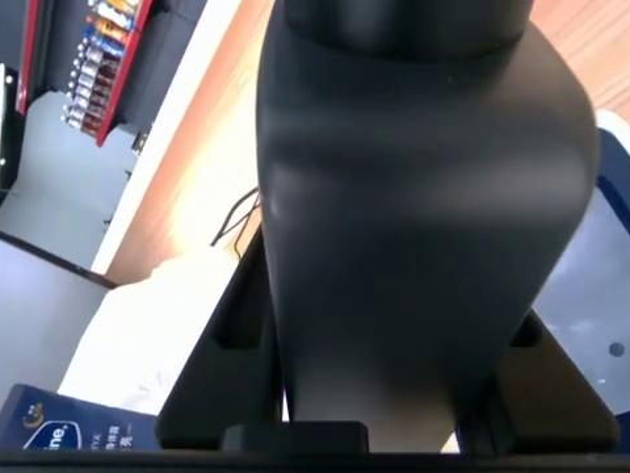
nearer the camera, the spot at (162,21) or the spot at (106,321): spot at (106,321)
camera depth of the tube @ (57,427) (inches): 10.5
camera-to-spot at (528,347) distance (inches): 3.2
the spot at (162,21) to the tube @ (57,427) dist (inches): 77.1
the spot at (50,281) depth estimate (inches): 23.6
